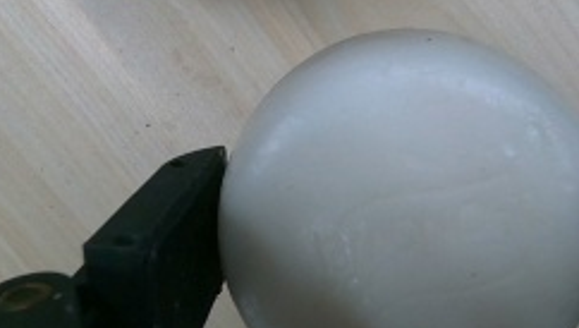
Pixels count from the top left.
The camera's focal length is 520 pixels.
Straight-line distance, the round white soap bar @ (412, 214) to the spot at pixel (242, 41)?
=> My estimate is 137 millimetres.
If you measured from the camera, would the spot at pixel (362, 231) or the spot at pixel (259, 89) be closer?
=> I'd say the spot at pixel (362, 231).
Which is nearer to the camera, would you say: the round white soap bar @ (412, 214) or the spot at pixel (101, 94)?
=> Should be the round white soap bar @ (412, 214).
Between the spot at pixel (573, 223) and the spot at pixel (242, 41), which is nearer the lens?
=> The spot at pixel (573, 223) is closer to the camera.
